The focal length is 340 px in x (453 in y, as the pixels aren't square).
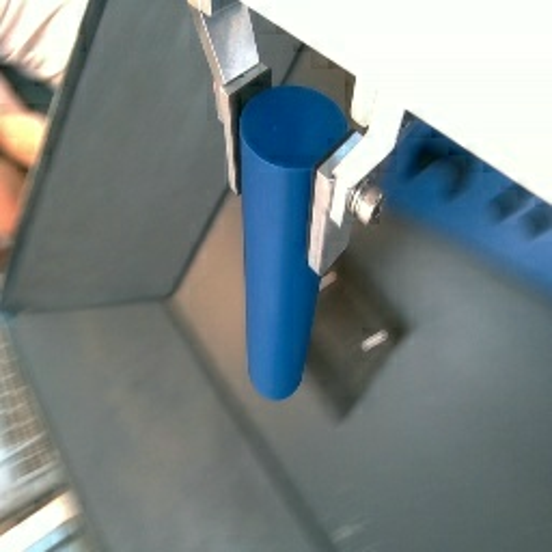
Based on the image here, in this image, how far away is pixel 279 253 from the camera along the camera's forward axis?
146 mm

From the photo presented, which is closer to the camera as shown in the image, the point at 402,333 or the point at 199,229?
the point at 402,333

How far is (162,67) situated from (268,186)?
352 millimetres

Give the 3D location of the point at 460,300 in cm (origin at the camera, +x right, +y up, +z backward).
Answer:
(19.8, -2.0, -34.8)

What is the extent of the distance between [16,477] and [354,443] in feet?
2.599

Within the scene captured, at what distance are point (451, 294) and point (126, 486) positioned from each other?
42.4 cm

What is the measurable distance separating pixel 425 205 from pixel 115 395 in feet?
1.414

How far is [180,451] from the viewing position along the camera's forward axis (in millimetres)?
446

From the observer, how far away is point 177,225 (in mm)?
485

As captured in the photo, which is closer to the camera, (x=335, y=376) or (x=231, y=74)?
(x=231, y=74)

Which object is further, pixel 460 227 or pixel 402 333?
pixel 402 333

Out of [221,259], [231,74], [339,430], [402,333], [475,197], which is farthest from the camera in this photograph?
[221,259]

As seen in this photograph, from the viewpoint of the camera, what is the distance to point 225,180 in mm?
469

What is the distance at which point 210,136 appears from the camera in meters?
0.443

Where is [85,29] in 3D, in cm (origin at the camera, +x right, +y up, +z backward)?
(-21.5, 21.5, -38.7)

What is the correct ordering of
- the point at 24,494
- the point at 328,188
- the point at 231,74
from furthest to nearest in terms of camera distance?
1. the point at 24,494
2. the point at 231,74
3. the point at 328,188

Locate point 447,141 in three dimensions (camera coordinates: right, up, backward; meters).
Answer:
(0.164, 0.093, -0.308)

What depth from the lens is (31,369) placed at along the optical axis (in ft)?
1.543

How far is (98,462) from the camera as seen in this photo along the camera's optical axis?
43.3cm

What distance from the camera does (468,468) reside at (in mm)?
348

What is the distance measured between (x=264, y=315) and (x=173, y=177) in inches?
12.95

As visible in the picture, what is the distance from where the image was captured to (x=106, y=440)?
1.455 ft

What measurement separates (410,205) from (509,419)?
18.8 centimetres
